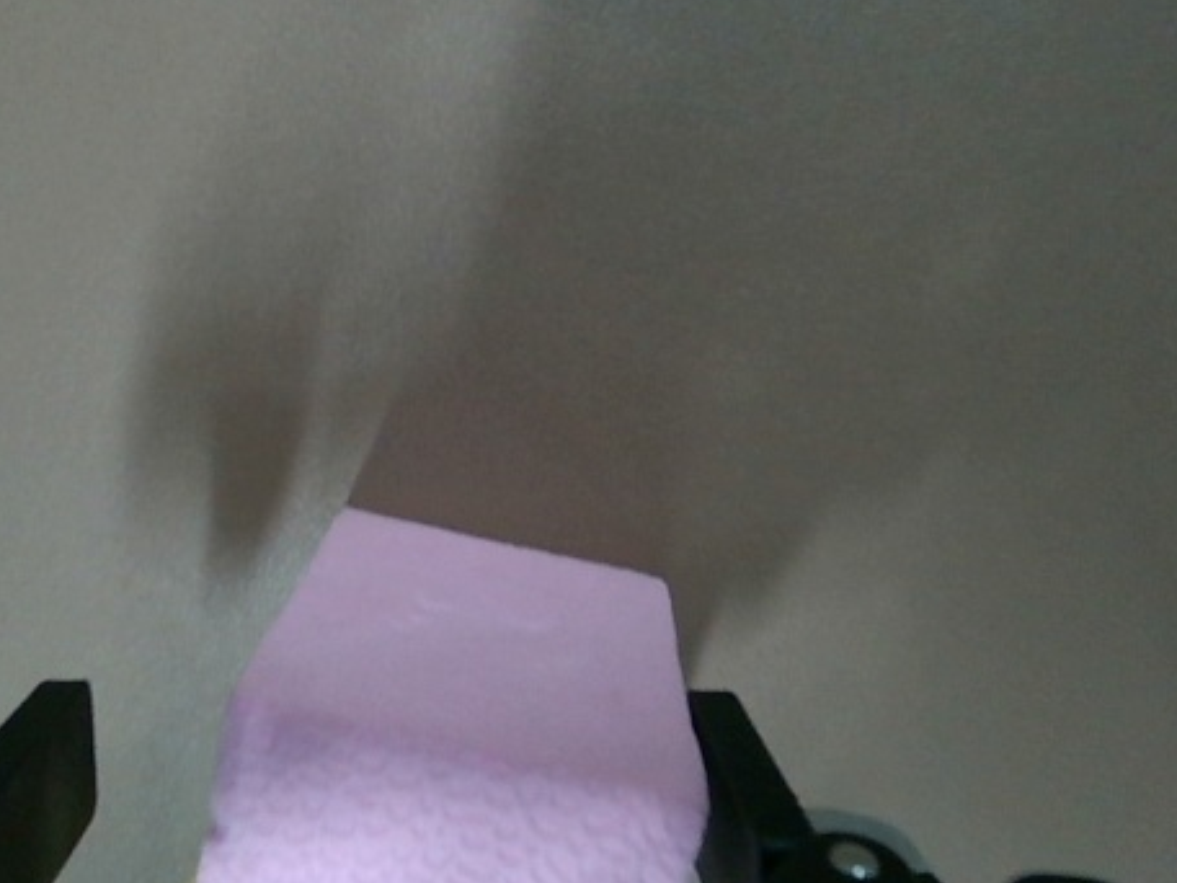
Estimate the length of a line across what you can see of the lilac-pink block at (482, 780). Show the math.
True size ≈ 5.8 cm
Edges: (228, 732), (702, 822)
Size in pixels = √((702 - 228)² + (822 - 732)²) = 482 px
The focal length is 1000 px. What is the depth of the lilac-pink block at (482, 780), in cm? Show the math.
Distance from the camera = focal length × true size / size in pixels = 1000 × 5.8 / 482 = 12.0 cm
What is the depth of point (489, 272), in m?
0.171
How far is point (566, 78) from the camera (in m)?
0.164
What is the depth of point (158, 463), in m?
0.184
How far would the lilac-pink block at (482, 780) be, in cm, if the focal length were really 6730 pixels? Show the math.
Distance from the camera = focal length × true size / size in pixels = 6730 × 5.8 / 482 = 81.0 cm
